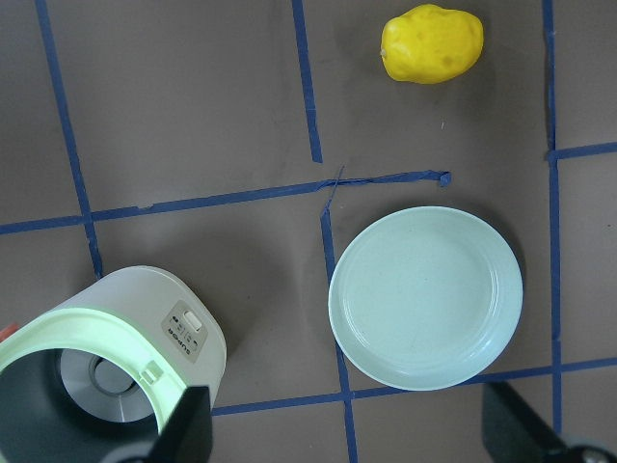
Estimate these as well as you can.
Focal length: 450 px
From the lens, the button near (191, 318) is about 15.5 inches away.
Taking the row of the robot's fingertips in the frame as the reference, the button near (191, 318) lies above it.
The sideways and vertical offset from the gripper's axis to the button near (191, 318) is 4.6 inches left and 1.7 inches down.
